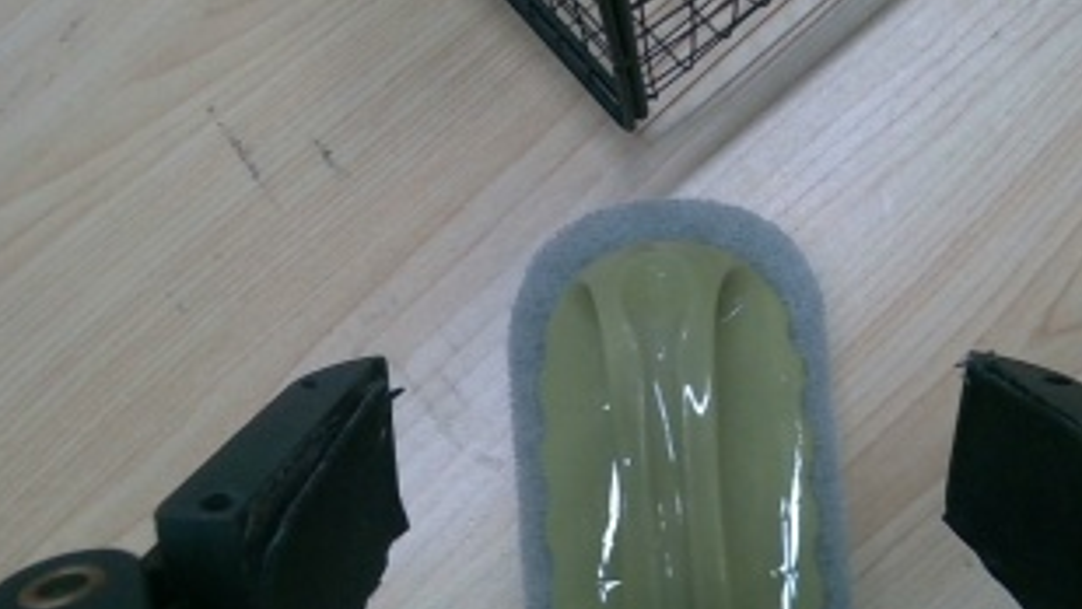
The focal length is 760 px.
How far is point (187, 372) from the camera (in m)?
0.225
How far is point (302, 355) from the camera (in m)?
0.220
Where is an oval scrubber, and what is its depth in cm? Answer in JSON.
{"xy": [670, 355], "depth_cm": 15.8}
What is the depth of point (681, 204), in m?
0.206
